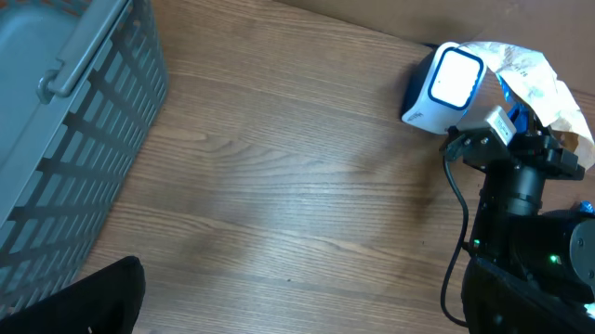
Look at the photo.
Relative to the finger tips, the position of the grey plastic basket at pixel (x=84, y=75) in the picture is higher.
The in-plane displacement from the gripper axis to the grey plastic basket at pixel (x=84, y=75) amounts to 0.137 metres left and 0.041 metres up.
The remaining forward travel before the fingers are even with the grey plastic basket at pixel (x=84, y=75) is 0.127 metres.
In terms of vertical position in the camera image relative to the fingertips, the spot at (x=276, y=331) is further down.
